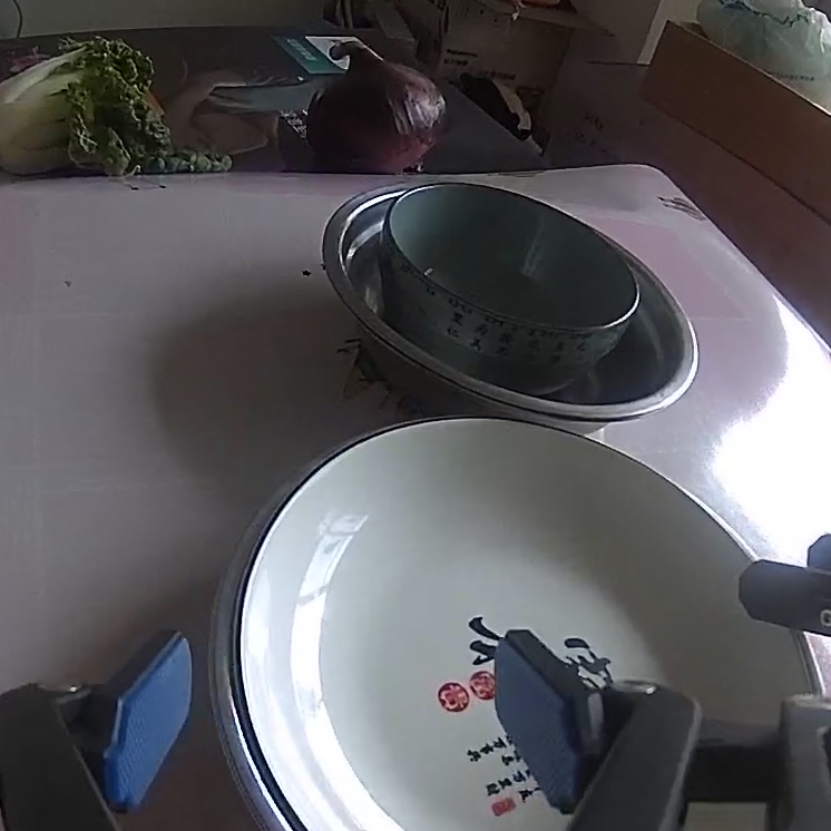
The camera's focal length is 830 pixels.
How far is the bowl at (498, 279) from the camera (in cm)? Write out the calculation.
Physical size ~ 10.8 cm
Opposite edges: (384, 227), (616, 343)
Apparent size = sqrt((616 - 384)**2 + (343 - 227)**2) = 259 px
Distance = focal length * physical size / apparent size = 830 * 10.8 / 259 = 34.6 cm
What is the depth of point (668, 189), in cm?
60.9
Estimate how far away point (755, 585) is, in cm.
23.1
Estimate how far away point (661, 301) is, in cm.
36.6
